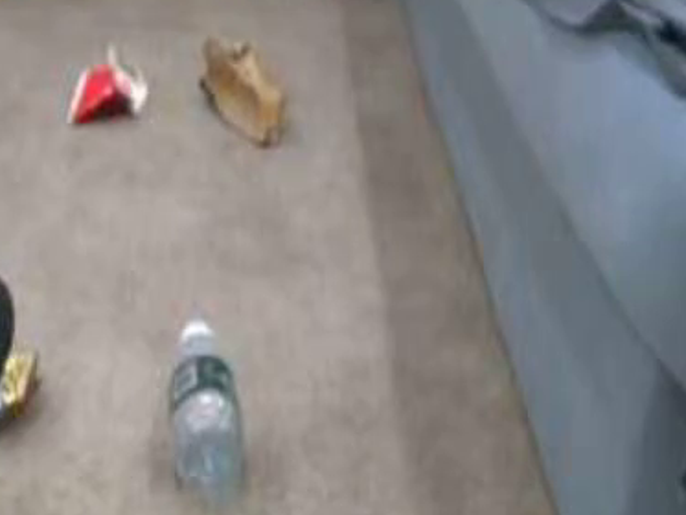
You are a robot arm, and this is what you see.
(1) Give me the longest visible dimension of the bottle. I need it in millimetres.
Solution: around 149 millimeters
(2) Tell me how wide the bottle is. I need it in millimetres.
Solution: Close to 56 millimeters.
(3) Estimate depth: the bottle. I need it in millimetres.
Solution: About 712 millimeters.
